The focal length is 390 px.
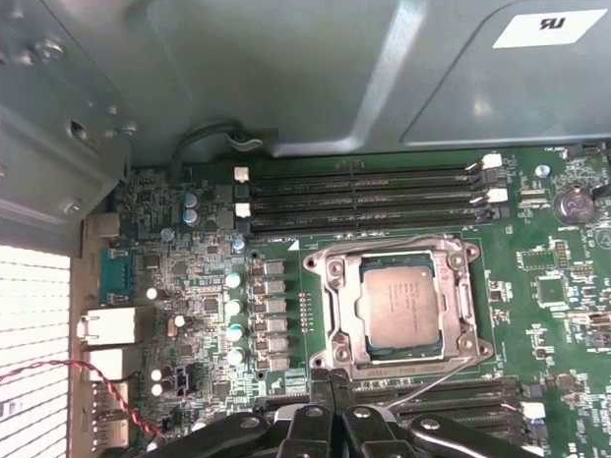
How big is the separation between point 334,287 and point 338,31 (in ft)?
0.435

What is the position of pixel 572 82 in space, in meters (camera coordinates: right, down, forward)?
(0.118, -0.065, 0.172)

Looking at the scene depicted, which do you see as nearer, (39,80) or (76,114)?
(39,80)

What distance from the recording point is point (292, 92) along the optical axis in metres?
0.172

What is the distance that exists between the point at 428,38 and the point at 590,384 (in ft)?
0.696

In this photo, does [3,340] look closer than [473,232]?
Yes

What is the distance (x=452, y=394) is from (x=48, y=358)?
7.84 inches

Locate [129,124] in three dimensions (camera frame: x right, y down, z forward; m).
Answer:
(-0.080, -0.048, 0.176)

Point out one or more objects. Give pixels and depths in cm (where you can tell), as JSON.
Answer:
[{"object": "thin wire lever", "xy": [430, 384]}, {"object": "green board", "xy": [548, 286], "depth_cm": 22.7}, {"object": "cover", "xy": [464, 309], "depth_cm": 21.7}, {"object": "cpu", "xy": [405, 305], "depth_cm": 21.4}, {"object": "red-and-black twisted wire", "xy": [110, 388]}]

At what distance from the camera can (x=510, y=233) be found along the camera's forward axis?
23.2 cm

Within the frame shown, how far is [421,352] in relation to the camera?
0.216 m

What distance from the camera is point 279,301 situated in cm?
21.3

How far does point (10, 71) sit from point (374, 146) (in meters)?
0.175

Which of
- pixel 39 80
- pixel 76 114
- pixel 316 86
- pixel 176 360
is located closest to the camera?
pixel 39 80

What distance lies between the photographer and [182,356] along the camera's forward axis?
0.697 feet

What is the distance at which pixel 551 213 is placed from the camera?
235 mm

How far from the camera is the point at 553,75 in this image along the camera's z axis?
0.541ft

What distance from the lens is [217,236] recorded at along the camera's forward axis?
0.225m
